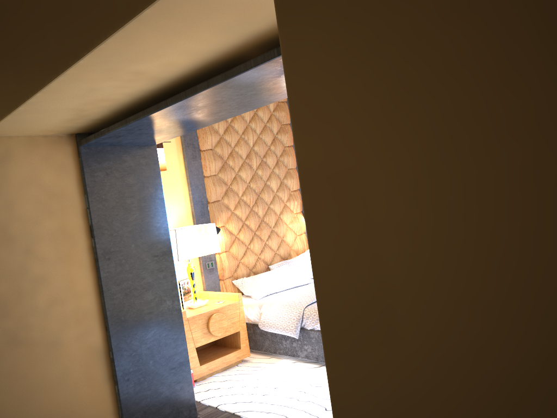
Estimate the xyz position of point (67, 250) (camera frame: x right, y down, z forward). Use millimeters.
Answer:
(-1385, 207, 3169)

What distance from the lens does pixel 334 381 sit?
112cm

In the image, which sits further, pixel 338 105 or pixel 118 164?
pixel 118 164

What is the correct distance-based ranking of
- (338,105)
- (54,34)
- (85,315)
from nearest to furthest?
(338,105), (54,34), (85,315)

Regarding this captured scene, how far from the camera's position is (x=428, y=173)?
89 cm

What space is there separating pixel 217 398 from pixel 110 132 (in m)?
2.34

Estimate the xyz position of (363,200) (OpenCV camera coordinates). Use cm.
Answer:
(17, -4, 100)

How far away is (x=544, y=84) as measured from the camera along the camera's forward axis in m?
0.73

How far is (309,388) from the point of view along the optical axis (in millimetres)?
3937

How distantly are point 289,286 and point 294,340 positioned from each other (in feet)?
3.09

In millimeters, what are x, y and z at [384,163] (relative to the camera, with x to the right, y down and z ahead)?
(208, -111, 950)

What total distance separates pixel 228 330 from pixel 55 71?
10.4 ft

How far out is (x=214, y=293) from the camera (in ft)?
16.6

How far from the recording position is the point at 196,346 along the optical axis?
441cm

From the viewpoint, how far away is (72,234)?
3198 mm

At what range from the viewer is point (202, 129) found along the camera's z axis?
212 inches

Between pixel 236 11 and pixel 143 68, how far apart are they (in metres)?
0.64

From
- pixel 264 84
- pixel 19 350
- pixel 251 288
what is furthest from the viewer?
pixel 251 288

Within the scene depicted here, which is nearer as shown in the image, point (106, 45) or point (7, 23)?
point (106, 45)

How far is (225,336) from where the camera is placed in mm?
4940

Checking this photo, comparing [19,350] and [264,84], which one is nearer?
[264,84]

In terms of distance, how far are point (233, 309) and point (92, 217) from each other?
75.0 inches

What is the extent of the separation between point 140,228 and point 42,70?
1.57m
